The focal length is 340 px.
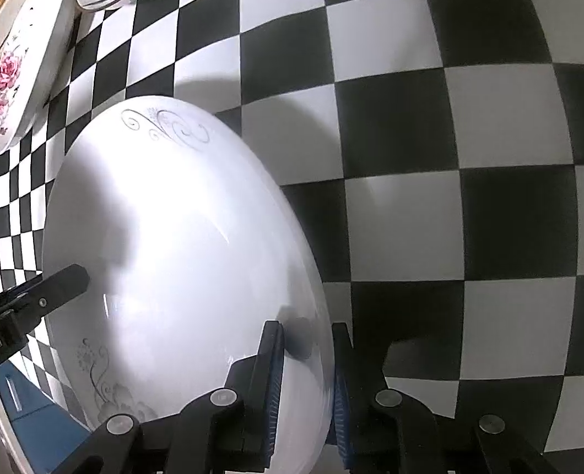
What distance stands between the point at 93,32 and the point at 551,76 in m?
0.296

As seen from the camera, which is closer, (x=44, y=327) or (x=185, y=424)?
(x=185, y=424)

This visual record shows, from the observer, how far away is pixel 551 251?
9.2cm

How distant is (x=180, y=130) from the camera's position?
0.397 feet

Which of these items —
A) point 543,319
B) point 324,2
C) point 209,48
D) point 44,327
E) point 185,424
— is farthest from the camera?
point 44,327

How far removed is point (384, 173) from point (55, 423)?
3.847 feet

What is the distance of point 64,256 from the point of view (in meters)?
0.180

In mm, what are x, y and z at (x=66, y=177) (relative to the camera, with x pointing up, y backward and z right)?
(34, -158, -126)

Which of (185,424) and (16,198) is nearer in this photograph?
(185,424)

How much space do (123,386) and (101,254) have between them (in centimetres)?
8.4

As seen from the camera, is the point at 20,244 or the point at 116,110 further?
the point at 20,244

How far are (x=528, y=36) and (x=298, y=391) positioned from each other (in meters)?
0.156

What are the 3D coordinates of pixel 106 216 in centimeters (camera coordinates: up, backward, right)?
(1.2, -17.1, -10.4)

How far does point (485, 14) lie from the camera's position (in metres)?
0.093

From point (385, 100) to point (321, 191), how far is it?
43mm

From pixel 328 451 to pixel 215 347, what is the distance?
2.90 inches

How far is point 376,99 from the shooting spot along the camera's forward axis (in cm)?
11.6

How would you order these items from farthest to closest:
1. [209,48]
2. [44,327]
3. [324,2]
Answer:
1. [44,327]
2. [209,48]
3. [324,2]

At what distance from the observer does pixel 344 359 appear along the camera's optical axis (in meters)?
0.093

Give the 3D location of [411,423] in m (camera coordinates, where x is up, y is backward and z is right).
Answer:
(-0.041, -0.064, 0.026)

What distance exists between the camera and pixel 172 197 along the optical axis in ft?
0.490

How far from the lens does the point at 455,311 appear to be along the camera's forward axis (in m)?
0.109

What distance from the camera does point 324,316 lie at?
0.096 m
